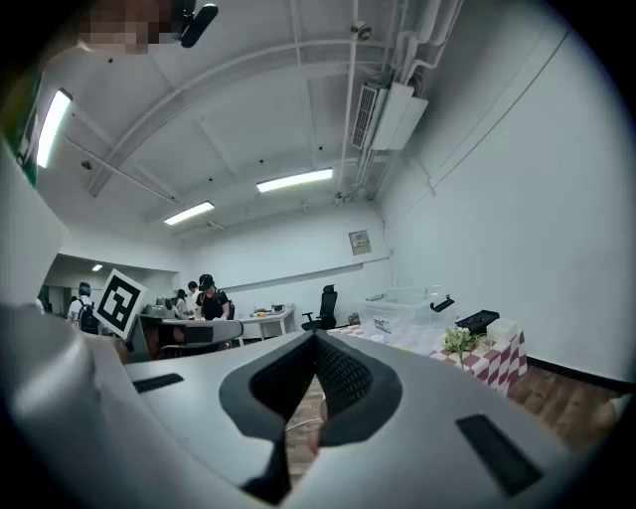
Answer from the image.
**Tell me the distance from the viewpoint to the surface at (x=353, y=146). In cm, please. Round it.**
Around 217 cm

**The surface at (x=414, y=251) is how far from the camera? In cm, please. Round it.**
Around 236 cm

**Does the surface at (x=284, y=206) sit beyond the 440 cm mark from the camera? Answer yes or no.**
No

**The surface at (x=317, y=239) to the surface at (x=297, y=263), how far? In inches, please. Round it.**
Around 29 in

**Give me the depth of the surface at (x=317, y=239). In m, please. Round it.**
Around 3.46 m

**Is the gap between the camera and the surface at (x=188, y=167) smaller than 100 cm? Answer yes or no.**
No

